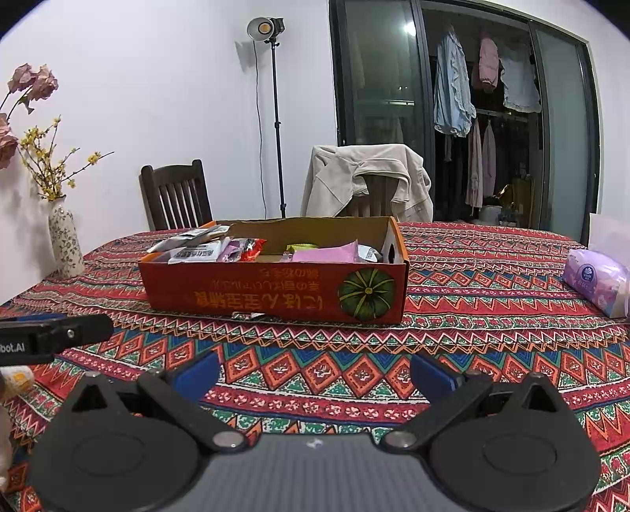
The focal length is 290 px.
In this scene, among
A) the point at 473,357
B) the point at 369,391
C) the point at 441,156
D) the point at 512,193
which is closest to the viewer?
the point at 369,391

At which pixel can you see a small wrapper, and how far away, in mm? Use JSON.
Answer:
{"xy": [247, 315], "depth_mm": 332}

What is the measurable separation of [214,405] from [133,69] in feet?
3.85

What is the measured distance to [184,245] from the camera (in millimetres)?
332

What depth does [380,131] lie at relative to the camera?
189.0 centimetres

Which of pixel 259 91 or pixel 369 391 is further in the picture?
pixel 259 91

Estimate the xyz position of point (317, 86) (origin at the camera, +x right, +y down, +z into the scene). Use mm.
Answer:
(14, -1340, 1658)

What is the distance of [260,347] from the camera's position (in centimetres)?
28.0

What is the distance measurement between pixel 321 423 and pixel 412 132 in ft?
7.12

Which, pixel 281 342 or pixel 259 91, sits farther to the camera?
pixel 259 91

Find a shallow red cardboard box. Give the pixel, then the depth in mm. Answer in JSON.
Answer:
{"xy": [272, 294], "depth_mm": 310}

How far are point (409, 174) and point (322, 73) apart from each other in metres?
1.14

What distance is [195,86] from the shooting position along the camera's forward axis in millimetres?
1106

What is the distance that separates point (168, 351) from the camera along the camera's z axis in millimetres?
275

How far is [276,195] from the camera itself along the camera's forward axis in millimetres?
1905

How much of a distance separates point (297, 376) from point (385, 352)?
0.276 feet

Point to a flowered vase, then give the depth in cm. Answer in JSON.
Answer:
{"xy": [65, 240], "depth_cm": 48.0}

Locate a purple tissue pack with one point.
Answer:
(597, 282)

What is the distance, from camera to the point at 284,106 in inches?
66.03

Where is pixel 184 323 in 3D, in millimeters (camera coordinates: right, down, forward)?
(-158, 46, 326)

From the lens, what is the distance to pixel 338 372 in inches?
9.52
